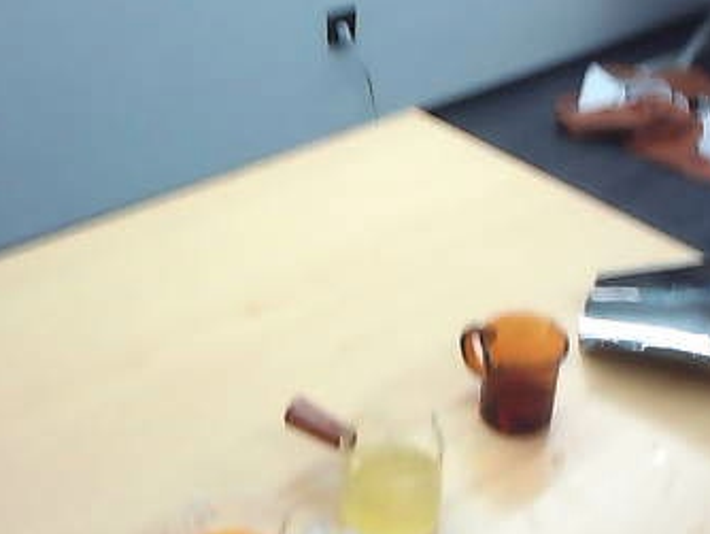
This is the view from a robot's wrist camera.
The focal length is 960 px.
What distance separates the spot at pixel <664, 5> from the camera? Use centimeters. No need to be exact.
roughly 332 centimeters
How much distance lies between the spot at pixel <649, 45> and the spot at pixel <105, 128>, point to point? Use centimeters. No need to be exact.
roughly 207 centimeters
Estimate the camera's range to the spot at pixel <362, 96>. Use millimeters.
roughly 2614 millimeters
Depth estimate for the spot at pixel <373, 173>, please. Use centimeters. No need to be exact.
roughly 94 centimeters
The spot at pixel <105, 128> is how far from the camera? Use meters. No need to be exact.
roughly 2.14 meters
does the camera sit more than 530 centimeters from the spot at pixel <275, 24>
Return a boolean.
false
